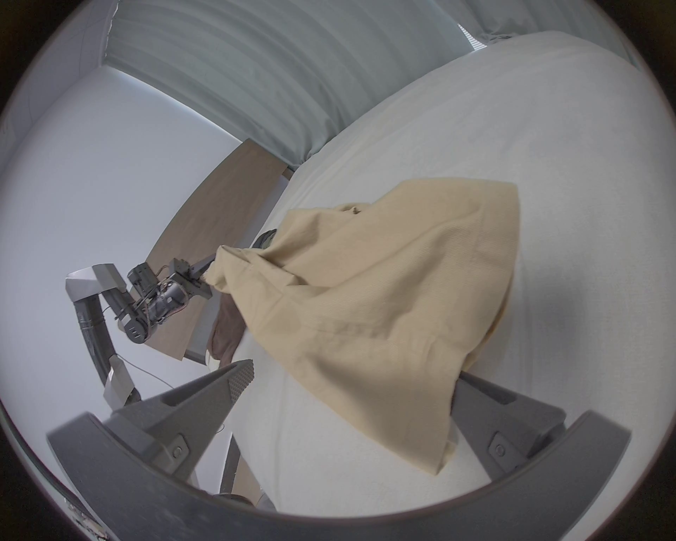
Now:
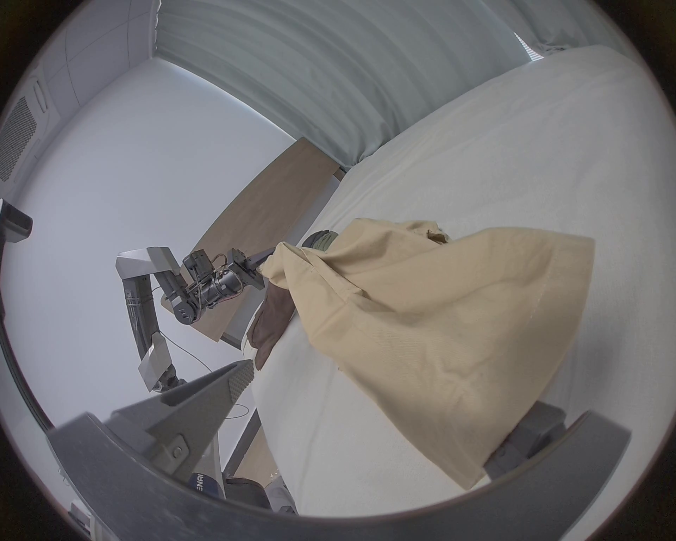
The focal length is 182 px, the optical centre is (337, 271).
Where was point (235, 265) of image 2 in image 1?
[177, 275]
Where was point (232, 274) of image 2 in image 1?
[177, 285]
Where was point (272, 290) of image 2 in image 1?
[225, 298]
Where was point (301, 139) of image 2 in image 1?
[247, 141]
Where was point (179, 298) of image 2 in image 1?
[128, 316]
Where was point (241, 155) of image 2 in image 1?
[186, 161]
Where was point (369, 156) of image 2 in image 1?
[316, 153]
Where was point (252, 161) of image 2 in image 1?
[197, 167]
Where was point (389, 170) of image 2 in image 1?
[333, 164]
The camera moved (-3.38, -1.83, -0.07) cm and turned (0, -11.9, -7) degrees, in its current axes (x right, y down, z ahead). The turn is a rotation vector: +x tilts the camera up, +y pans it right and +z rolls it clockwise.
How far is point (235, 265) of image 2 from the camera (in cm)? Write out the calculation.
Same point in image 1: (177, 275)
Lens distortion: too large to triangulate
Estimated depth ≈ 32.8 cm
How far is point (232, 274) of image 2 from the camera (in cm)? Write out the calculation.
Same point in image 1: (177, 285)
Lens distortion: too large to triangulate
Estimated depth ≈ 33.6 cm
